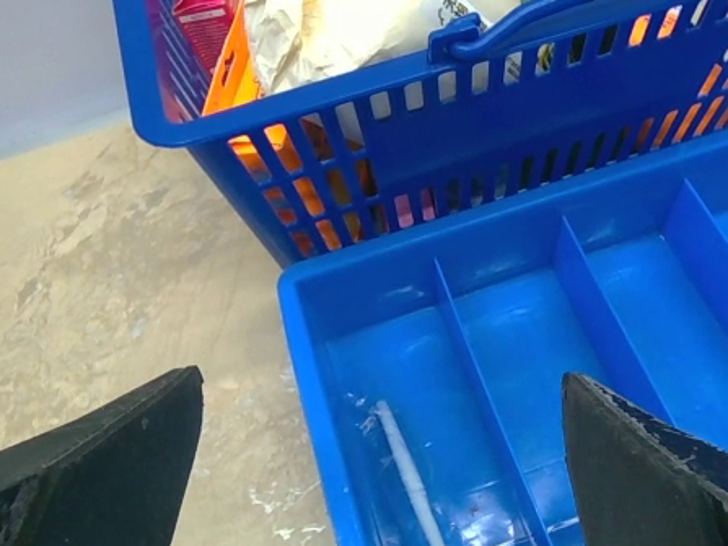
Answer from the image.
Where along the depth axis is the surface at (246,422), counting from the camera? 16.0 in
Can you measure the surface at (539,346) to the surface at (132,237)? 12.4 in
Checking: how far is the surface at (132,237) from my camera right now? 19.6 in
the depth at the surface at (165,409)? 5.0 in
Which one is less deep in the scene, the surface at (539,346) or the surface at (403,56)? The surface at (403,56)
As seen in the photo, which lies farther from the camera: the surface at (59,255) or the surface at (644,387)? The surface at (59,255)
